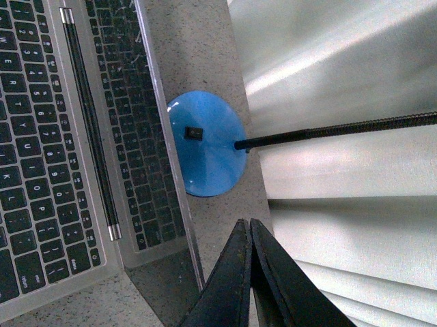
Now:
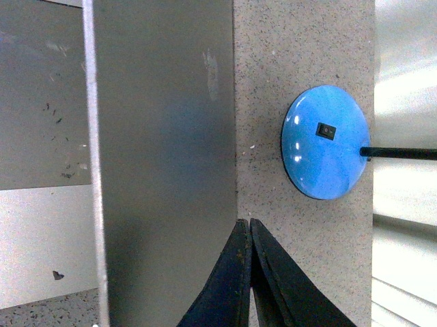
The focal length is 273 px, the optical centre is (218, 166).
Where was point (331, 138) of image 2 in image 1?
[200, 139]
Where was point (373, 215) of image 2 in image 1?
[268, 200]
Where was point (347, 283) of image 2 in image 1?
hidden
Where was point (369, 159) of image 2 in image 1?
[247, 151]
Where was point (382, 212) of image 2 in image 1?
[274, 196]
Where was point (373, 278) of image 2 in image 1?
hidden
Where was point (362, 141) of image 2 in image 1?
[235, 136]
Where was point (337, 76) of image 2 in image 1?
[205, 81]
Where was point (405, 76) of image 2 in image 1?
[265, 74]
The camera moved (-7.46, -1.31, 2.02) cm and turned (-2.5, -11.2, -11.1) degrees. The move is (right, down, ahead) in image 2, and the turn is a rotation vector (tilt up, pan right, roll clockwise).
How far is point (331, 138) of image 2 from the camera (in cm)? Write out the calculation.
Match in image 1: (200, 139)
Lens distortion: small
Corrected for the turn = (200, 139) rotated by (2.5, 11.2, 11.1) degrees = (260, 129)
Shift in x = 260 - 331 = -71 px
Pixels from centre = 260 - 218 = 42 px
Depth = (focal length * move right - pixels from centre * move ahead) / shift = (273 * (-7.46) - 42 * 2.02) / (-71) = (-2036.58 - 84.84) / (-71) = -2121.42 / (-71) = 29.9 cm
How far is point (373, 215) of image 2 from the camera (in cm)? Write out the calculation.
Match in image 1: (268, 200)
Lens distortion: small
Corrected for the turn = (268, 200) rotated by (2.5, 11.2, 11.1) degrees = (318, 204)
Shift in x = 318 - 373 = -55 px
Pixels from centre = 318 - 218 = 100 px
Depth = (focal length * move right - pixels from centre * move ahead) / shift = (273 * (-7.46) - 100 * 2.02) / (-55) = (-2036.58 - 202) / (-55) = -2238.58 / (-55) = 40.7 cm
